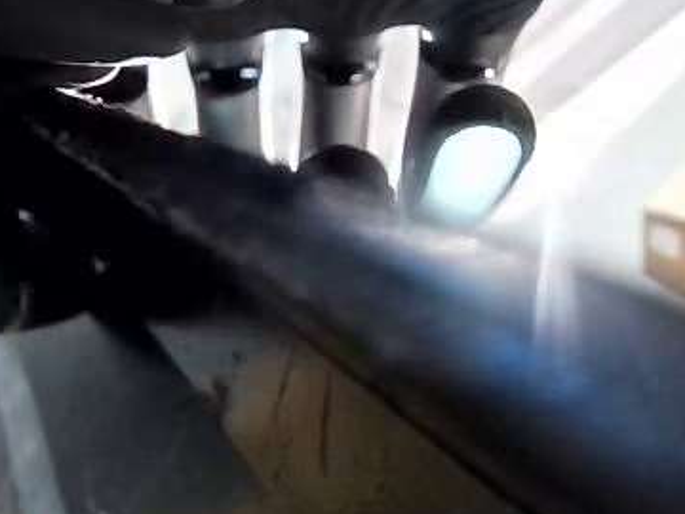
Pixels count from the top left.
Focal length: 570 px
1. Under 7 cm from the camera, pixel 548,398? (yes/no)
yes
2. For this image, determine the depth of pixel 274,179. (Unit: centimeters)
6.4 cm
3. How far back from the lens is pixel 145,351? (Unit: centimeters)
7.3 cm
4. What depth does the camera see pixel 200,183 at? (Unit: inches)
2.6 in
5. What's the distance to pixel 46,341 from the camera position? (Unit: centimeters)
8.5 cm
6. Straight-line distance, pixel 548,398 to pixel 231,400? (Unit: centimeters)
3.2 cm
